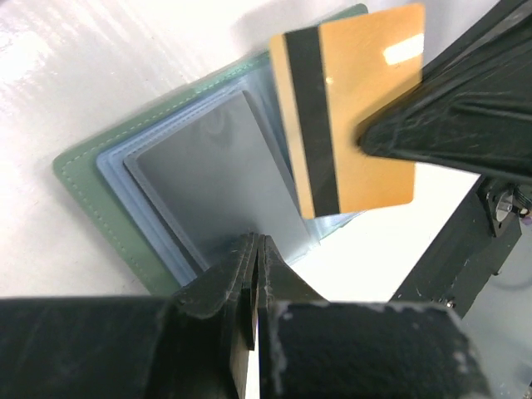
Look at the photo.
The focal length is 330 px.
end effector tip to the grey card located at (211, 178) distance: 36 millimetres
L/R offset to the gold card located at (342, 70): 32 millimetres right
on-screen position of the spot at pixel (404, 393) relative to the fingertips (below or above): below
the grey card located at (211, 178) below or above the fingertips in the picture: above
